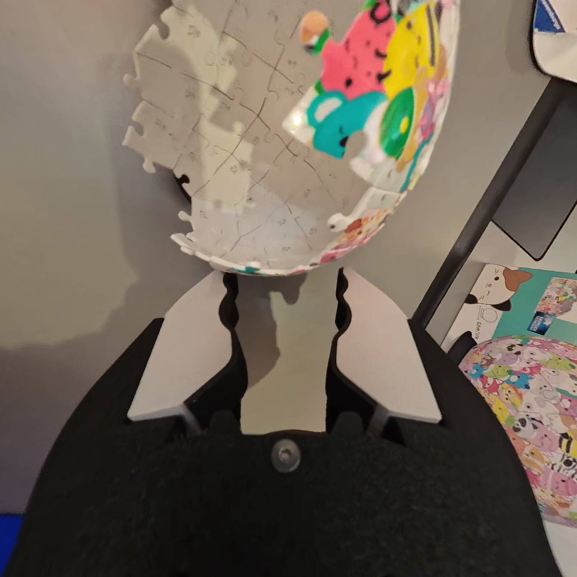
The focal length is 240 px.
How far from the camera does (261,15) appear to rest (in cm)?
9.9

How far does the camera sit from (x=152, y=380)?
0.220ft

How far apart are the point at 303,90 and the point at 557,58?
256 millimetres

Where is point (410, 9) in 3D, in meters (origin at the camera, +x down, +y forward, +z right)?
(-0.052, 0.045, 0.023)

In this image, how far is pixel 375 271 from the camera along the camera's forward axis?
8.30 inches

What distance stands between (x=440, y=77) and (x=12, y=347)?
0.244 metres

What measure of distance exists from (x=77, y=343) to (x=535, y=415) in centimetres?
32.0

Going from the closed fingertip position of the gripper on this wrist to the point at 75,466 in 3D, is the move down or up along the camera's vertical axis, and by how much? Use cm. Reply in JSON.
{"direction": "down", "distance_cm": 4.7}

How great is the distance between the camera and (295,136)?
0.425ft

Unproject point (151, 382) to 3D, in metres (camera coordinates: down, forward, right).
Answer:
(0.026, 0.067, -0.038)

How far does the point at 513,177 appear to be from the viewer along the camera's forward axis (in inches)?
8.94

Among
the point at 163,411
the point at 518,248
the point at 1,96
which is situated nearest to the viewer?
the point at 163,411

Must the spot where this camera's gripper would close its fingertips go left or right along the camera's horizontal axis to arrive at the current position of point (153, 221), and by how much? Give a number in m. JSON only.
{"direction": "left", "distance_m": 0.087}

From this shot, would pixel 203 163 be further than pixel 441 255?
No

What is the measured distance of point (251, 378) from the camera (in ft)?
0.663

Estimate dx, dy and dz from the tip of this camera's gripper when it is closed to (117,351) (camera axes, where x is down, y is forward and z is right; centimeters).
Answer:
(5.5, 2.6, -11.9)

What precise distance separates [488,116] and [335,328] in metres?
0.222

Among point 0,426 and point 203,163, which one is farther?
point 0,426

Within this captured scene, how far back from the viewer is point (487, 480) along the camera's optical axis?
0.162 feet

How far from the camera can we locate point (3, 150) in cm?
13.0

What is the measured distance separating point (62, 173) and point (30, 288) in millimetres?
72

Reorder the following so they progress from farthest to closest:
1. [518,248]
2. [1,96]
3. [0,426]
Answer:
1. [518,248]
2. [0,426]
3. [1,96]

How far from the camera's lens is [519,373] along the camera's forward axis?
0.188m

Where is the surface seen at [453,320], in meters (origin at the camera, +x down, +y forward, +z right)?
(0.033, 0.249, 0.170)

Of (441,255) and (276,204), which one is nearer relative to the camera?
(276,204)

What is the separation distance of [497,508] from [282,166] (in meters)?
0.152

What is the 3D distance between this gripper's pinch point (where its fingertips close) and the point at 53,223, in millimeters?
141
